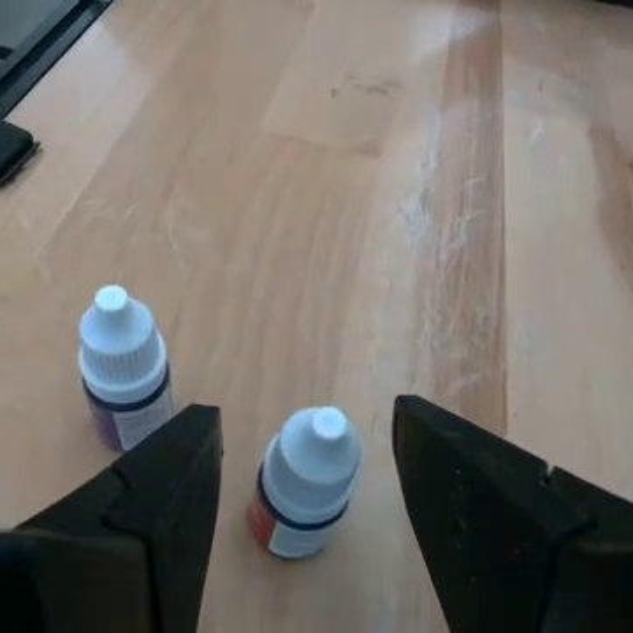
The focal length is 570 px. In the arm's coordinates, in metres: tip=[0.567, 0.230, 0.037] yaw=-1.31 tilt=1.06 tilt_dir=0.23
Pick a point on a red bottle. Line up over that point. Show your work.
Red bottle: at (305, 482)
Going straight down, the gripper lands at: (292, 487)
Offset right in the picture ≈ -0.002 m
Offset up in the picture ≈ -0.015 m
Picture right, in the arm's axes = (cos(yaw), sin(yaw)) = (cos(-1.31), sin(-1.31)) = (0.258, -0.966)
Picture up, in the arm's axes = (-sin(yaw), cos(yaw)) = (0.966, 0.258)
Move = offset right × picture right + offset up × picture up = -0.002 × (0.258, -0.966) + (-0.015) × (0.966, 0.258) = (-0.015, -0.002) m
Target = tip + move = (0.567, 0.230) + (-0.015, -0.002) = (0.552, 0.228) m
Distance to move = √((-0.015)² + (-0.002)²) = 0.015 m
Lined up already (within 0.02 m)? 0.015 < 0.02, so yes
